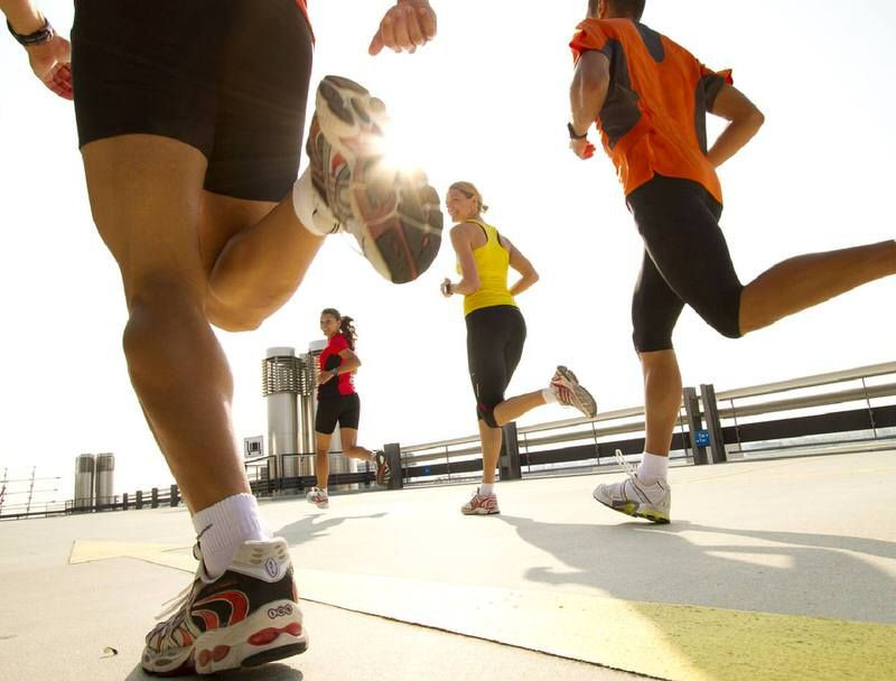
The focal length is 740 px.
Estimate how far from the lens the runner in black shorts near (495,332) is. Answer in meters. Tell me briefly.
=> The depth is 3.45 m.
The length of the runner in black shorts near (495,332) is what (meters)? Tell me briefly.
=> It measures roughly 1.53 m.
